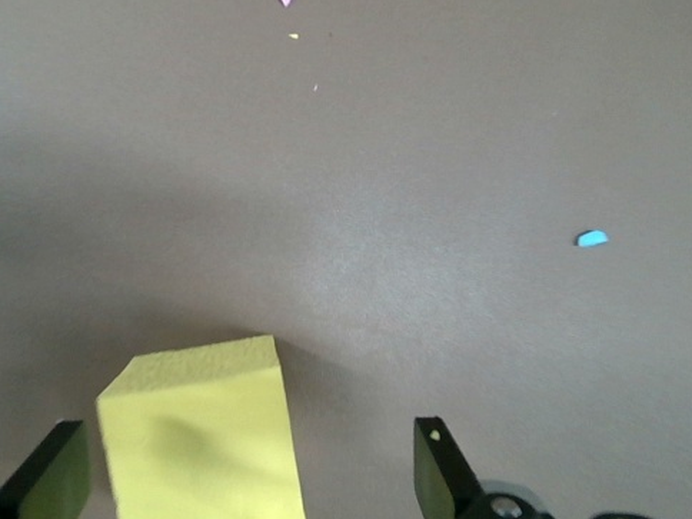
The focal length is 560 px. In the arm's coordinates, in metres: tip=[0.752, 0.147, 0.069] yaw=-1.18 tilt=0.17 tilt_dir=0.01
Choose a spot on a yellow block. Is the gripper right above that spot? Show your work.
Yellow block: at (195, 419)
Going straight down, the gripper lands at: (252, 414)
Gap right in the image ≈ -0.018 m
Gap up in the image ≈ -0.001 m
Image right, in the arm's axes = (cos(yaw), sin(yaw)) = (cos(-1.18), sin(-1.18)) = (0.381, -0.925)
Image up, in the arm's axes = (-sin(yaw), cos(yaw)) = (0.925, 0.381)
Move = gap right · image right + gap up · image up = -0.018 · (0.381, -0.925) + (-0.001) · (0.925, 0.381) = (-0.008, 0.016) m
Target = tip + move = (0.752, 0.147) + (-0.008, 0.016) = (0.744, 0.163) m
Length of the move = √((-0.008)² + 0.016²) = 0.018 m
Lined up (within 0.02 m)? 0.018 < 0.02, so yes
